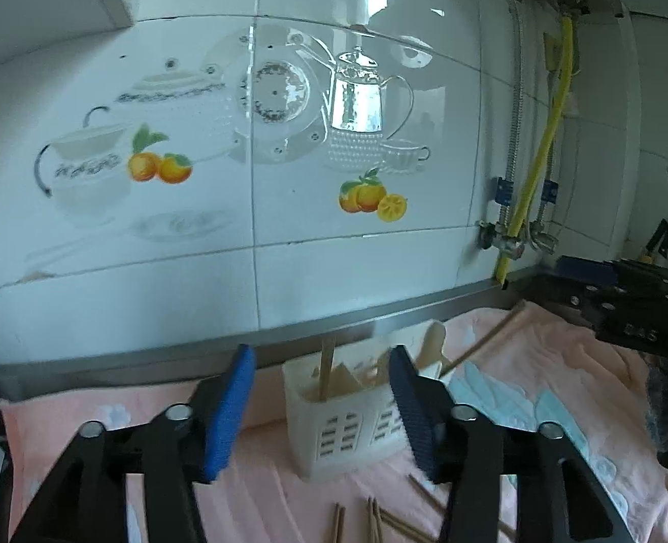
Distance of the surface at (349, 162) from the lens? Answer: It's 338mm away.
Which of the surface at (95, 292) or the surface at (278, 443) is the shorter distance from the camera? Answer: I'd say the surface at (95, 292).
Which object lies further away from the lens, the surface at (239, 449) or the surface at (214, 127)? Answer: The surface at (239, 449), I'd say.
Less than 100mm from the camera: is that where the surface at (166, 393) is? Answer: No.
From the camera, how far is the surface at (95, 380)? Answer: Looks like 272mm.
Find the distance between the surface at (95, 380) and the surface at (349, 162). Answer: My estimate is 395mm.
